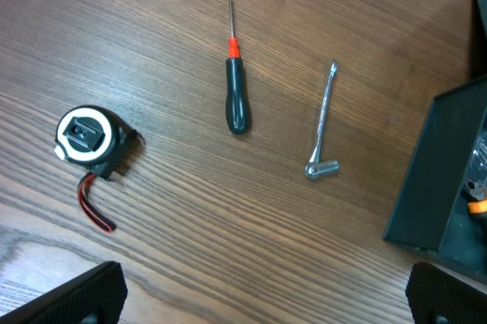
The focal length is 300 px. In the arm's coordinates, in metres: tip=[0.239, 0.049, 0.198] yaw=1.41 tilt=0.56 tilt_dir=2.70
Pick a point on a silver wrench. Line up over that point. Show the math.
Silver wrench: at (319, 168)
Spot straight below the gripper: (231, 219)
Gap right in the picture ≈ 0.089 m
Gap up in the picture ≈ 0.052 m
Picture right, in the arm's axes = (cos(yaw), sin(yaw)) = (cos(1.41), sin(1.41)) = (0.160, 0.987)
Picture up, in the arm's axes = (-sin(yaw), cos(yaw)) = (-0.987, 0.160)
Move = gap right × picture right + gap up × picture up = 0.089 × (0.160, 0.987) + 0.052 × (-0.987, 0.160) = (-0.037, 0.096) m
Target = tip + move = (0.239, 0.049) + (-0.037, 0.096) = (0.202, 0.145) m
Distance to move = √((-0.037)² + 0.096²) = 0.103 m
Lined up before moving (within 0.02 m)? 0.103 ≥ 0.02, so no
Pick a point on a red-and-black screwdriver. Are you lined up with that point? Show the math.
Red-and-black screwdriver: at (237, 105)
Spot straight below the gripper: (231, 219)
Gap right in the picture ≈ 0.003 m
Gap up in the picture ≈ 0.111 m
Picture right, in the arm's axes = (cos(yaw), sin(yaw)) = (cos(1.41), sin(1.41)) = (0.160, 0.987)
Picture up, in the arm's axes = (-sin(yaw), cos(yaw)) = (-0.987, 0.160)
Move = gap right × picture right + gap up × picture up = 0.003 × (0.160, 0.987) + 0.111 × (-0.987, 0.160) = (-0.109, 0.021) m
Target = tip + move = (0.239, 0.049) + (-0.109, 0.021) = (0.130, 0.070) m
Distance to move = √((-0.109)² + 0.021²) = 0.111 m
Lined up (within 0.02 m)? 0.111 ≥ 0.02, so no
